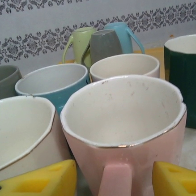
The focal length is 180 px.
Input: How distant is the pink mug @ (122, 125) from the gripper fingertips? I need it in mm. Just the number.
Output: 74
